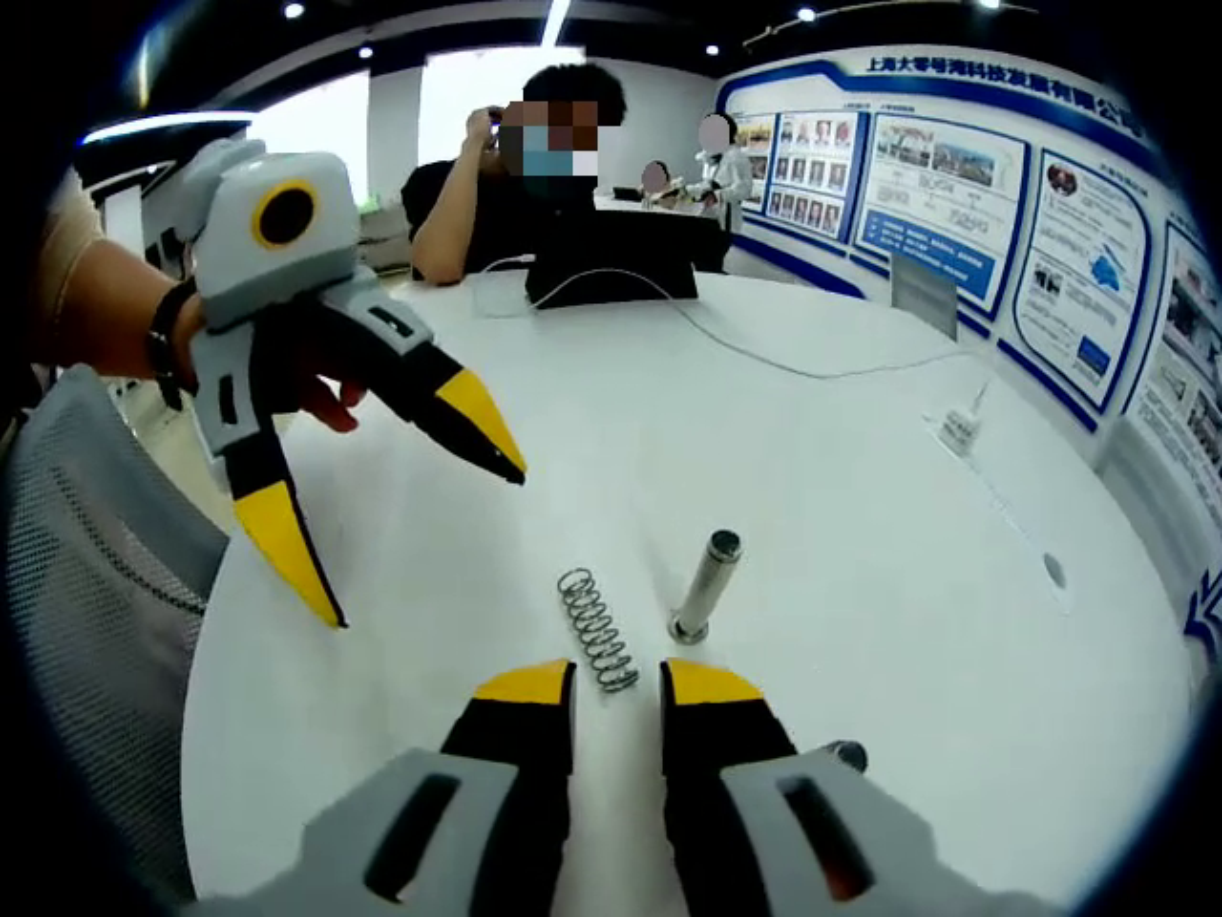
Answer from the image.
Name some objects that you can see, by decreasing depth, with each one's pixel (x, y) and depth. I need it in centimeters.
gray mesh chair: [928, 295]; 104.4 cm
black laptop: [592, 256]; 42.9 cm
metal spring: [590, 618]; 15.6 cm
metal pin: [722, 553]; 11.8 cm

